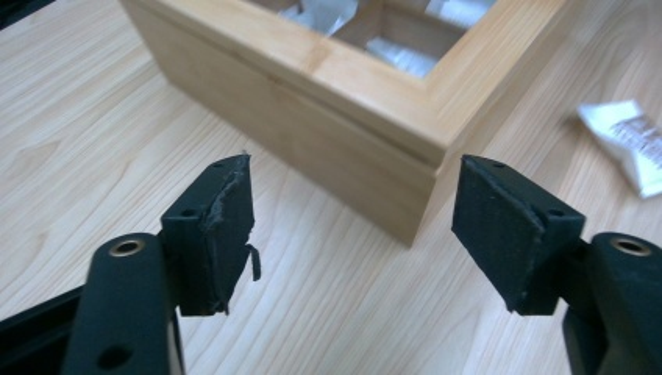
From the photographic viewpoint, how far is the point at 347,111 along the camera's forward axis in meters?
0.138

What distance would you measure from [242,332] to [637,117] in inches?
10.70

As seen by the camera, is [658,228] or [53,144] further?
[53,144]

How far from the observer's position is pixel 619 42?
0.853 feet

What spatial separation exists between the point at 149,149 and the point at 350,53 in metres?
0.166

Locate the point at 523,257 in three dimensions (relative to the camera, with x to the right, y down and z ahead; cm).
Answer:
(4.2, 1.5, 7.4)

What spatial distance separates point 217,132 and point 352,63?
0.439 feet

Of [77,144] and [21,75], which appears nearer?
[77,144]

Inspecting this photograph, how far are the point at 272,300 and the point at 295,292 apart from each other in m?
0.013

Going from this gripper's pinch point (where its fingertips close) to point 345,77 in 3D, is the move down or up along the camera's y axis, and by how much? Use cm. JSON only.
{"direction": "up", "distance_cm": 4.7}

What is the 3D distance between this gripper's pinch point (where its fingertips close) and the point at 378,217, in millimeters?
74

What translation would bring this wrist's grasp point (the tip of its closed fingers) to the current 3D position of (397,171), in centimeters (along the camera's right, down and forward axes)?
(1.7, -0.9, 2.6)

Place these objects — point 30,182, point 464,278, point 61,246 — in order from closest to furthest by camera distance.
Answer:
point 464,278
point 61,246
point 30,182

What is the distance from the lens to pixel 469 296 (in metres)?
0.172

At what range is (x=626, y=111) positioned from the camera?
219 millimetres

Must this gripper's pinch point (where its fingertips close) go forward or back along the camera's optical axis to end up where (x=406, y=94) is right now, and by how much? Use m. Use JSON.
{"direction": "forward", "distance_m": 0.018}

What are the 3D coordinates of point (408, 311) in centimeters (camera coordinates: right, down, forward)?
(3.9, 6.2, 17.0)

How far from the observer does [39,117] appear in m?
0.259

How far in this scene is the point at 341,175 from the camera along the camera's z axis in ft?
0.580

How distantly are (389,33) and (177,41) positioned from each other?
0.409 feet

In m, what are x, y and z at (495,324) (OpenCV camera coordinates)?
(0.080, 0.066, 0.164)

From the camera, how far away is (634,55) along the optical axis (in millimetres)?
252

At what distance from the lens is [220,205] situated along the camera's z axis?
7.8 centimetres

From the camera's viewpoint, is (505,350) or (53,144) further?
(53,144)

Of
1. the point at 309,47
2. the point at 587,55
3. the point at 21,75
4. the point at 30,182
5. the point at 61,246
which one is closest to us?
the point at 309,47

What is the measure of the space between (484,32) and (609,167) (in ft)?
0.429

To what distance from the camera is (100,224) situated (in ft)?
0.681
